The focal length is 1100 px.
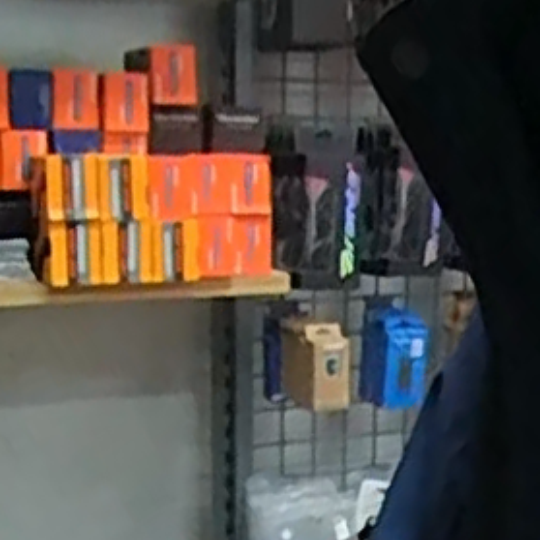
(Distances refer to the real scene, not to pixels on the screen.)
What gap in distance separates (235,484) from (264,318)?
0.254 metres

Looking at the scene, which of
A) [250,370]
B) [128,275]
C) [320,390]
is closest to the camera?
[128,275]

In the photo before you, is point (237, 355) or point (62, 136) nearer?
point (62, 136)

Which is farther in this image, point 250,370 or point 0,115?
point 250,370

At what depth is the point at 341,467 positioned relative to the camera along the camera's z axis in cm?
168.3

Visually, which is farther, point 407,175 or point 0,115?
point 407,175

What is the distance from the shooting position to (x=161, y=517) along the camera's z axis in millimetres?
1800

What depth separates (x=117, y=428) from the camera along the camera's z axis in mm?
1714

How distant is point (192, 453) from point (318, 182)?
0.575 m

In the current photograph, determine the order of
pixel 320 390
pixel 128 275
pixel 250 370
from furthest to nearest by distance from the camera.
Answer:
pixel 250 370 > pixel 320 390 > pixel 128 275

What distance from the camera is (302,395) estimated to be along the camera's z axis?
5.437ft

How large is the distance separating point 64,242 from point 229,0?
1.326 ft

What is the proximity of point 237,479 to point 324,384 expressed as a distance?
258mm

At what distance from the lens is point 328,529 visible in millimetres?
1594

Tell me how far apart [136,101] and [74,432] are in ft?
1.886

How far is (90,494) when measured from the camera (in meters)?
1.726

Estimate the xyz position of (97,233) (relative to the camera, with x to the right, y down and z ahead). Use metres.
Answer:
(-0.192, -0.041, 1.240)

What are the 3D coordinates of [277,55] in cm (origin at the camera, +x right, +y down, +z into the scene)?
(1.1, -28.6, 148.1)

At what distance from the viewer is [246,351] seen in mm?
1626

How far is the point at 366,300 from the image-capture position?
162.6 cm

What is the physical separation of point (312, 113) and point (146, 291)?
1.383 ft

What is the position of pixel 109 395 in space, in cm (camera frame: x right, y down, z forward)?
(-24.4, 19.1, 167.9)

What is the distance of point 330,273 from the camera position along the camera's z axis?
1475mm
